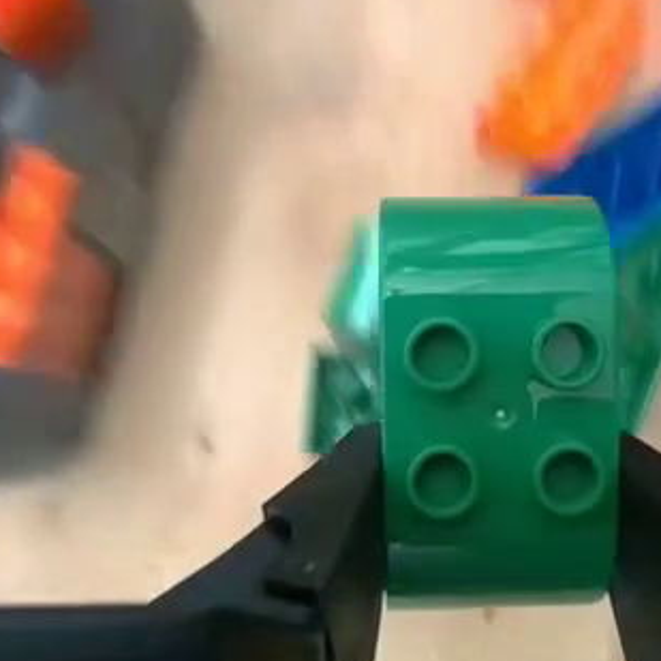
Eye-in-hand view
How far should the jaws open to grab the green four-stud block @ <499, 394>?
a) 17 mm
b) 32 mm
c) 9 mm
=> b)
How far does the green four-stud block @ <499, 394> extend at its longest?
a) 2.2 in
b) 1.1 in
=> a)
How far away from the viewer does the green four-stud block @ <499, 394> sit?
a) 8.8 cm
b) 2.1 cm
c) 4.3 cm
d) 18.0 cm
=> a)
